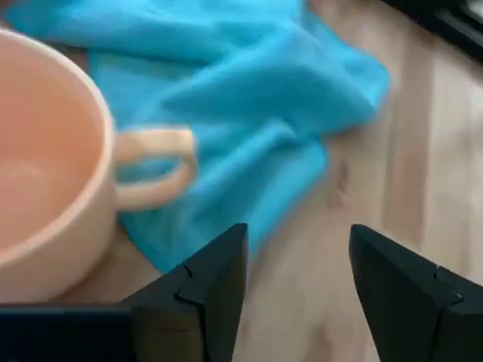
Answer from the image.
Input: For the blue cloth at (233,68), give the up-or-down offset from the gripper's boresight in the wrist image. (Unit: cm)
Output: Go 5.4 centimetres up.
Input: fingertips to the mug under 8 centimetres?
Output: nope
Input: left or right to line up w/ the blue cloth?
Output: Easy: left.
